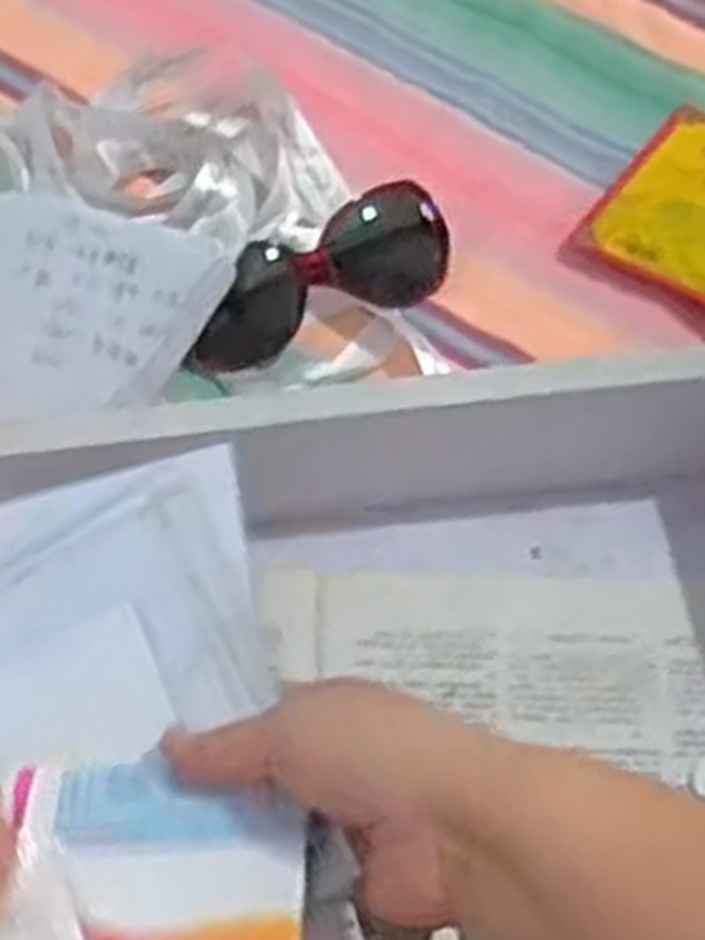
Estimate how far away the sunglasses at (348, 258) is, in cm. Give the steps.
Opposite edges: (184, 360), (450, 251)
True span ≈ 13.9 cm
Span in pixels = sqrt((450 - 184)^2 + (360 - 251)^2) = 287 px
Focal length ≈ 1370 px
Depth = focal length * true span / span in pixels = 1370 * 13.9 / 287 = 66.4 cm
